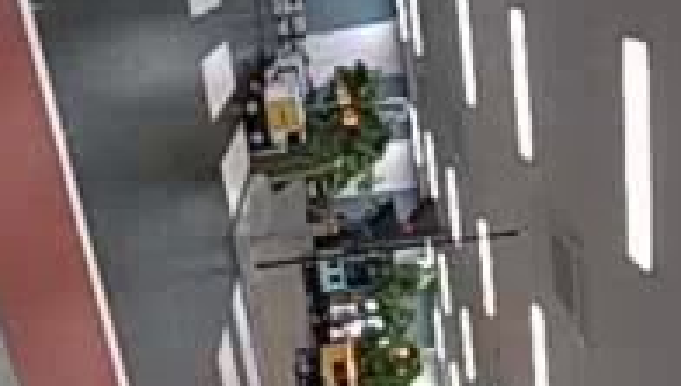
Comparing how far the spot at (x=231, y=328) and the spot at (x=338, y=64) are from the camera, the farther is the spot at (x=338, y=64).
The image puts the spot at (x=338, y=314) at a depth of 10.15 m.
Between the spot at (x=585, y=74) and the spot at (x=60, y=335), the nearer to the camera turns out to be the spot at (x=60, y=335).
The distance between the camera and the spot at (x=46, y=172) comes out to 2.80 m.
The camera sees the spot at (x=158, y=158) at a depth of 4.55 m.
